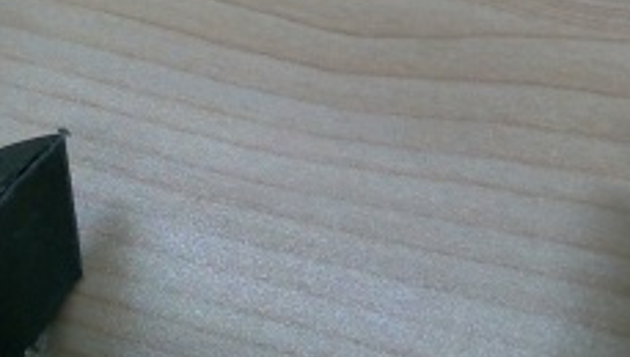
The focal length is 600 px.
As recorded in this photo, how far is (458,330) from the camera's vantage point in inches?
3.70

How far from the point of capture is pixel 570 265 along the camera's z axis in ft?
0.32

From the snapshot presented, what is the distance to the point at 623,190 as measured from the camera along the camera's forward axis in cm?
10.2

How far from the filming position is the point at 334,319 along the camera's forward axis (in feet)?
0.31

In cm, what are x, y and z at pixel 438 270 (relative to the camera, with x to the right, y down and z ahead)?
(2.0, 1.4, 9.7)

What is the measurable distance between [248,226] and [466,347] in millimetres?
39

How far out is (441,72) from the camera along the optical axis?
11.0 cm

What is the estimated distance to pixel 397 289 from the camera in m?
0.10

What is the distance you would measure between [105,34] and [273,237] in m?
0.05

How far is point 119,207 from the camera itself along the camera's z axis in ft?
0.33

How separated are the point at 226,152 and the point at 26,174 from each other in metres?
0.04

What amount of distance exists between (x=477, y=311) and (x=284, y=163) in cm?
3.9

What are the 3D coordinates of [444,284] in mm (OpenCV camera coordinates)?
(20, 16, 97)

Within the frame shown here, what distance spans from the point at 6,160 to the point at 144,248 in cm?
3.0

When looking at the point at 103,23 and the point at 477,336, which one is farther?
the point at 103,23

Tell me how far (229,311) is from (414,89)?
5.0 centimetres

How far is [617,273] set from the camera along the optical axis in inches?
3.82

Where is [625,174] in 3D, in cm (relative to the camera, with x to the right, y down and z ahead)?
(5.3, -0.1, 10.3)

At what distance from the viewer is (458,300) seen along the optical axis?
9.6 centimetres

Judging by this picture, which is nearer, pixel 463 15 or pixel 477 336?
pixel 477 336
